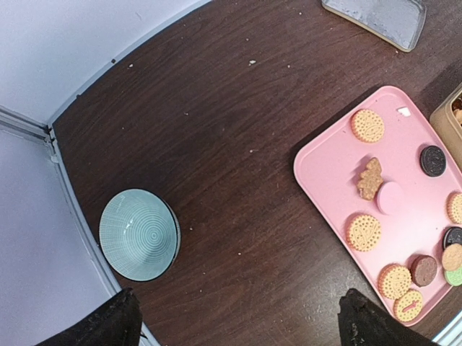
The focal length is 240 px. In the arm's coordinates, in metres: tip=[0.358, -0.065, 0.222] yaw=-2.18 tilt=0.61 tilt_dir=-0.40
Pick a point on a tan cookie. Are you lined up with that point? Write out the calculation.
Tan cookie: at (368, 126)
Spot straight below the gripper: (263, 250)
Error right in the image ≈ 0.146 m
Error up in the image ≈ 0.159 m
Image right, in the arm's axes = (cos(yaw), sin(yaw)) = (cos(-2.18), sin(-2.18)) = (-0.572, -0.820)
Image up, in the arm's axes = (-sin(yaw), cos(yaw)) = (0.820, -0.572)
Move = error right · image right + error up · image up = 0.146 · (-0.572, -0.820) + 0.159 · (0.820, -0.572) = (0.047, -0.211) m
Goal = tip + move = (0.358, -0.065) + (0.047, -0.211) = (0.405, -0.276) m
Distance to move = √(0.047² + (-0.211)²) = 0.216 m
Lined up (within 0.02 m)? 0.216 ≥ 0.02, so no
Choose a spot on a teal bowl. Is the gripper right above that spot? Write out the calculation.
Teal bowl: at (138, 225)
Spot straight below the gripper: (263, 250)
Error right in the image ≈ -0.159 m
Error up in the image ≈ 0.029 m
Image right, in the arm's axes = (cos(yaw), sin(yaw)) = (cos(-2.18), sin(-2.18)) = (-0.572, -0.820)
Image up, in the arm's axes = (-sin(yaw), cos(yaw)) = (0.820, -0.572)
Move = error right · image right + error up · image up = -0.159 · (-0.572, -0.820) + 0.029 · (0.820, -0.572) = (0.115, 0.114) m
Goal = tip + move = (0.358, -0.065) + (0.115, 0.114) = (0.473, 0.049) m
Distance to move = √(0.115² + 0.114²) = 0.162 m
Lined up (within 0.02 m)? 0.162 ≥ 0.02, so no
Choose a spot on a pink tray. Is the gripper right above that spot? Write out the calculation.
Pink tray: at (329, 163)
Spot straight below the gripper: (263, 250)
Error right in the image ≈ 0.088 m
Error up in the image ≈ 0.110 m
Image right, in the arm's axes = (cos(yaw), sin(yaw)) = (cos(-2.18), sin(-2.18)) = (-0.572, -0.820)
Image up, in the arm's axes = (-sin(yaw), cos(yaw)) = (0.820, -0.572)
Move = error right · image right + error up · image up = 0.088 · (-0.572, -0.820) + 0.110 · (0.820, -0.572) = (0.040, -0.135) m
Goal = tip + move = (0.358, -0.065) + (0.040, -0.135) = (0.398, -0.200) m
Distance to move = √(0.040² + (-0.135)²) = 0.141 m
Lined up (within 0.02 m)? 0.141 ≥ 0.02, so no
